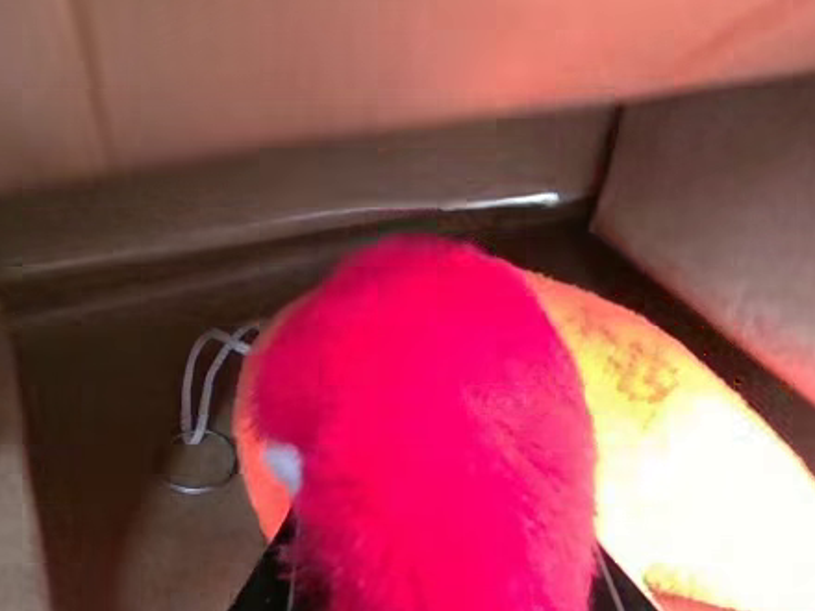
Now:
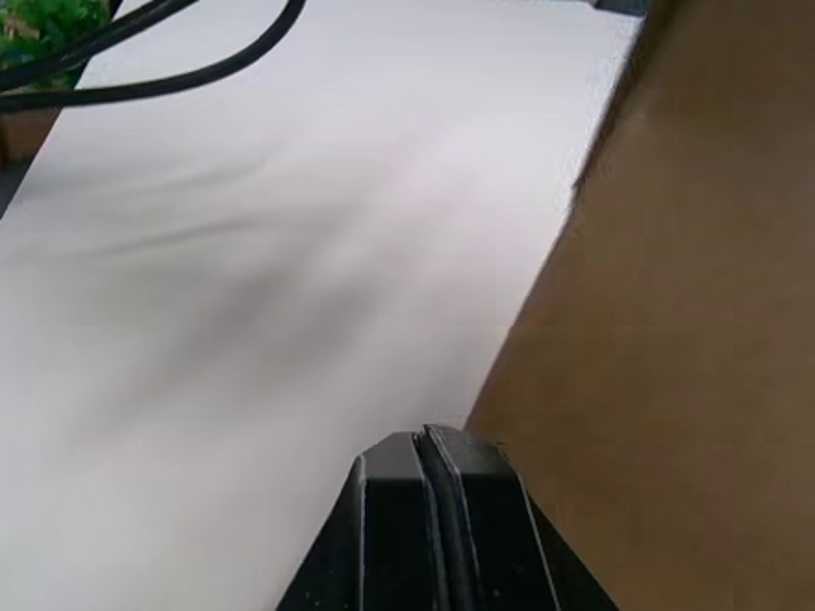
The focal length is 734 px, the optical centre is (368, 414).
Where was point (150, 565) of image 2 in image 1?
out of view
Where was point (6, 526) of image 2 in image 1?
out of view
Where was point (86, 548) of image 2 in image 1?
out of view
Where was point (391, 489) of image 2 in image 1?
on the gripper
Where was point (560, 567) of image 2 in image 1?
on the gripper
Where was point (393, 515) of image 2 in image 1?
on the gripper
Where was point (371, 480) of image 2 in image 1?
on the gripper
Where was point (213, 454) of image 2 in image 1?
out of view
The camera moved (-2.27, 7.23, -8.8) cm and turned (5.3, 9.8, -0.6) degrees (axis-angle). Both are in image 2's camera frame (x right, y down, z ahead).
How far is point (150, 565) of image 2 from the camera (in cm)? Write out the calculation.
Same point in image 1: out of view, so can't triangulate
Estimated depth ≈ 15.3 cm
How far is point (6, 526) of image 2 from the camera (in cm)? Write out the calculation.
Same point in image 1: out of view, so can't triangulate
Estimated depth ≈ 15.5 cm
